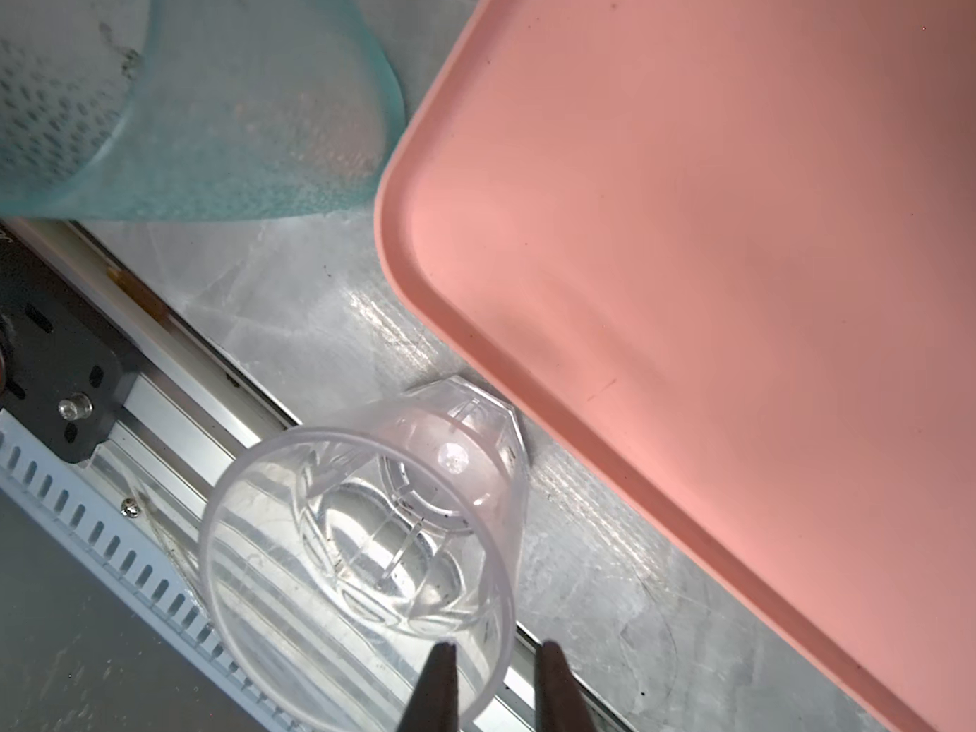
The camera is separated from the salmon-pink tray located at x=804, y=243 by 0.155 m.
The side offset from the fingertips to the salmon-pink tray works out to 0.096 m right.
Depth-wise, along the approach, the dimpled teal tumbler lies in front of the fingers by 0.023 m.
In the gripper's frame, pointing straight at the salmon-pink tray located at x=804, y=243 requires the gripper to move up.
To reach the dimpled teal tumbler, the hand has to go left.
